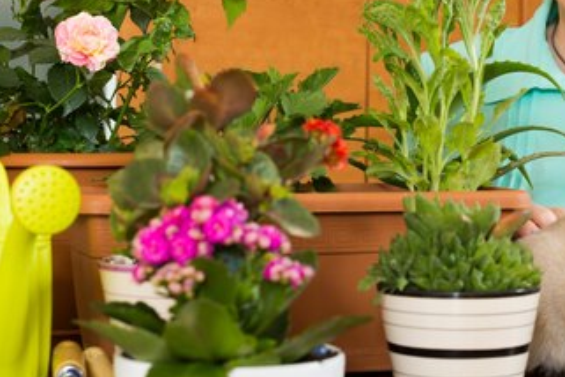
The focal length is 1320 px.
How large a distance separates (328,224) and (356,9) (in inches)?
79.2

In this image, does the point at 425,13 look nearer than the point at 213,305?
No

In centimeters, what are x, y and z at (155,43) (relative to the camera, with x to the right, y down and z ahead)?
(-15, -17, 155)

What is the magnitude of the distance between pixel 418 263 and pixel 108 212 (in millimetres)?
265

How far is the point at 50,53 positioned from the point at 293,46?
4.93ft

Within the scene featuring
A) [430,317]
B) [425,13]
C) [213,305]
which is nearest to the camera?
[213,305]

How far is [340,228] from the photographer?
114 cm

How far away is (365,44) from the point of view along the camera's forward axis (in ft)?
10.3

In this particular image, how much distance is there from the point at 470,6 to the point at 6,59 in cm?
59

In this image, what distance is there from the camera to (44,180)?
0.99 m

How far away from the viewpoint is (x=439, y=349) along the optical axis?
0.98 metres

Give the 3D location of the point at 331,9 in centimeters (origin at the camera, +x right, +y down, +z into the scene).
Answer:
(11, -41, 304)

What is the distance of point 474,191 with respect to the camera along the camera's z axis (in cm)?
118

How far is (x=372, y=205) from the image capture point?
44.7 inches

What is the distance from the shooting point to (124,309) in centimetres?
87

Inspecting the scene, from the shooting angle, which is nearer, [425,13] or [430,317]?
[430,317]

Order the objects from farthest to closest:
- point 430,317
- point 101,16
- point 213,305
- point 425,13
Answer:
point 101,16, point 425,13, point 430,317, point 213,305

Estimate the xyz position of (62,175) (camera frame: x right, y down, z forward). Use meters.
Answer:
(-0.16, -0.01, 1.00)

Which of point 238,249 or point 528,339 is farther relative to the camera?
point 528,339

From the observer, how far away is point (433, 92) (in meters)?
1.21

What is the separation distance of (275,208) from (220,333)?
88 millimetres

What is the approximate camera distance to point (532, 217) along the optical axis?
128 cm

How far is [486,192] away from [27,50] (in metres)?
0.64
